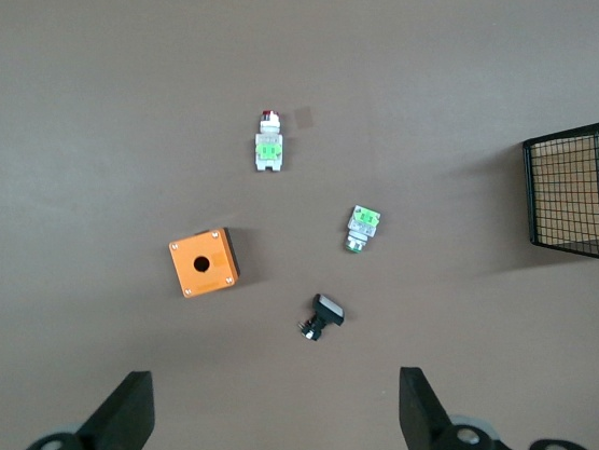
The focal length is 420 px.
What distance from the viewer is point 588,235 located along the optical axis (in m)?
0.51

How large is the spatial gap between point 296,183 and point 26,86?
0.42 m

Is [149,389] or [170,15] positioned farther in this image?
[170,15]

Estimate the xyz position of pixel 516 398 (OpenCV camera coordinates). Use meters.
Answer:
(0.339, 0.271, 0.645)

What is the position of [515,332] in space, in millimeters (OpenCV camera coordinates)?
(333, 166, 636)

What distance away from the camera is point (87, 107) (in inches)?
23.84

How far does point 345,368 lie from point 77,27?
0.64 metres

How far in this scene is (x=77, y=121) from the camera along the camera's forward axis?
23.90 inches

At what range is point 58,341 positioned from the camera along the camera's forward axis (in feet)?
2.08

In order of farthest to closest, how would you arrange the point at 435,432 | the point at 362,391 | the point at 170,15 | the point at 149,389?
the point at 362,391
the point at 170,15
the point at 149,389
the point at 435,432

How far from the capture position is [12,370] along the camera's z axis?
0.64 m

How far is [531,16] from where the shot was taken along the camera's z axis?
1.964 feet

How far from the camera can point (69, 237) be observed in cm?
62.1

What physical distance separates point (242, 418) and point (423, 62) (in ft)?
1.97

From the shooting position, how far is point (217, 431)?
25.44 inches

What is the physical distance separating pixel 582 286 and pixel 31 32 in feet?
2.95

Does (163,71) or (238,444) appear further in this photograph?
(238,444)

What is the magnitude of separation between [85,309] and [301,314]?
0.32m

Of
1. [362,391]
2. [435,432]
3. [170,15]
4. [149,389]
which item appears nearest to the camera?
[435,432]

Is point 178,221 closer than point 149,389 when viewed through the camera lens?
No

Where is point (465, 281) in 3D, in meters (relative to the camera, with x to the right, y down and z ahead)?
(0.253, 0.085, 0.629)

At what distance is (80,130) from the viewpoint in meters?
0.61

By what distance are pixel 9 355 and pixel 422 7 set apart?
805mm
